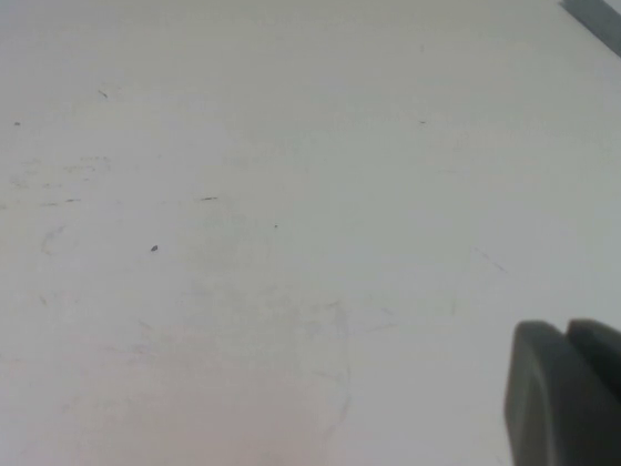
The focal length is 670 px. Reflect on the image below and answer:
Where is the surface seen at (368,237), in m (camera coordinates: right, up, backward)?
(0.030, -0.003, -0.347)

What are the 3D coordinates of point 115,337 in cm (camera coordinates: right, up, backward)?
(-8.9, -4.8, -30.6)

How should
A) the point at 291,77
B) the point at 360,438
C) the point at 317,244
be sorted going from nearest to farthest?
1. the point at 360,438
2. the point at 317,244
3. the point at 291,77

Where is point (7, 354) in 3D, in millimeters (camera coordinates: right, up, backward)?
(-136, -55, -303)

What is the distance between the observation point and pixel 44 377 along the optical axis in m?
0.291

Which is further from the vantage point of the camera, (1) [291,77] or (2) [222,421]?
(1) [291,77]

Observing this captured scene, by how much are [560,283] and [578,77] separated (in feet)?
0.646

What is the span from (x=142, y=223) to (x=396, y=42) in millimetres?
250

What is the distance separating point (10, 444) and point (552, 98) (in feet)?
1.192

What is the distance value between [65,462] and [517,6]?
46.5 centimetres

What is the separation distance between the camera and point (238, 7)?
57.7 centimetres

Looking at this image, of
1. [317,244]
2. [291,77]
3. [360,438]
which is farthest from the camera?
[291,77]

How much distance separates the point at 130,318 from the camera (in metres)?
0.314

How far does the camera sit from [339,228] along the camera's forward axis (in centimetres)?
35.4

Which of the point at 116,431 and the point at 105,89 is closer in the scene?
the point at 116,431

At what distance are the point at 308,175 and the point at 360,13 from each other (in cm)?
21.7

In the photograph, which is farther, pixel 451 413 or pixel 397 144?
pixel 397 144

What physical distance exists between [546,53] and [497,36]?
42mm

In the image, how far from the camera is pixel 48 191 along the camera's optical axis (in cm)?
39.5

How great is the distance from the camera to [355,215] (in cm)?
36.0

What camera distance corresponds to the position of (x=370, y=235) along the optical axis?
0.347 meters

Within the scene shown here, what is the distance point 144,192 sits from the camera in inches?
15.29

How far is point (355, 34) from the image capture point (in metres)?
0.522
